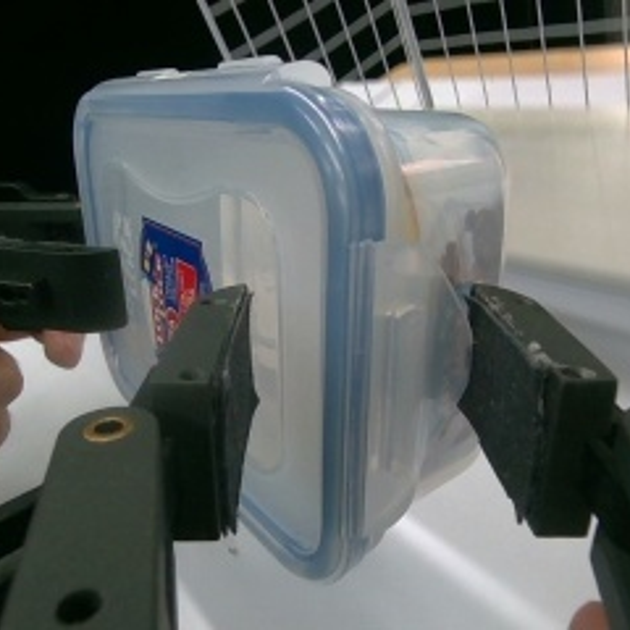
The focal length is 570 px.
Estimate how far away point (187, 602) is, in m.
0.218
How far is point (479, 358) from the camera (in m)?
0.100
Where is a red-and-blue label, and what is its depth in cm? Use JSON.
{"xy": [174, 269], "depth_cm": 14.3}
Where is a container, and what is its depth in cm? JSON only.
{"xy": [295, 192], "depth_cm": 9.2}
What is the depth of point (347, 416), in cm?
9.3
